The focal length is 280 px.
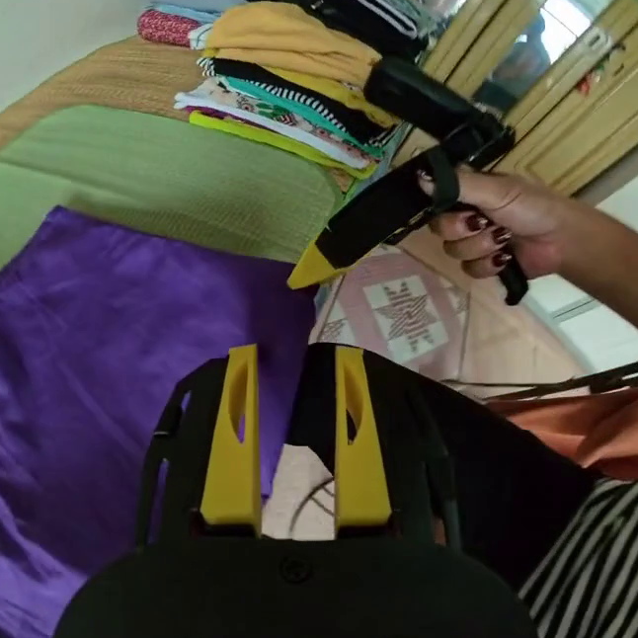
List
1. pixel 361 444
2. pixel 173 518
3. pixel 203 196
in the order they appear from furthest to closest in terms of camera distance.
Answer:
pixel 203 196, pixel 361 444, pixel 173 518

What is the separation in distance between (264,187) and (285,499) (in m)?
0.934

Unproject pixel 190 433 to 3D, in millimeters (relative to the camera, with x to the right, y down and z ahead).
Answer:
(-40, 35, 76)

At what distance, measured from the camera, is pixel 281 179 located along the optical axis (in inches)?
18.71

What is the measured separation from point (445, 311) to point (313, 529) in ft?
3.501

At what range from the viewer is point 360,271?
1.059m

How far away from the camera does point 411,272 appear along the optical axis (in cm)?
118.6

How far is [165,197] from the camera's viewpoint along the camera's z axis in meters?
0.390

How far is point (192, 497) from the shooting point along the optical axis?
2.27 inches

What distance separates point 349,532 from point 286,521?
1004mm

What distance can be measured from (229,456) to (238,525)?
0.021 m

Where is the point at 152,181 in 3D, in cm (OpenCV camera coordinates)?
(-27.3, -24.4, 39.4)

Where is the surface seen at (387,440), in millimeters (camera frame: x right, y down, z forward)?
(22, 37, 79)

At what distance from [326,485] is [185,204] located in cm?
96.6

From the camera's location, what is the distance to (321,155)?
0.504 m

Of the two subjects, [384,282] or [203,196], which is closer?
[203,196]

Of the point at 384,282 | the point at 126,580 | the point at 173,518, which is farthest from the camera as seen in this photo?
the point at 384,282

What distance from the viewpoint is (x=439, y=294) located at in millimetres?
1223

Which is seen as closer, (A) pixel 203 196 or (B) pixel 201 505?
(B) pixel 201 505

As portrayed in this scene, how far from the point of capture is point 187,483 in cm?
6.1

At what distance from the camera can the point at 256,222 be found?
42.8 centimetres

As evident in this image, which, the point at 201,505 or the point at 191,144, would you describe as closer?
the point at 201,505

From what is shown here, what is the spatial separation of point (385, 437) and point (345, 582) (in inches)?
1.84
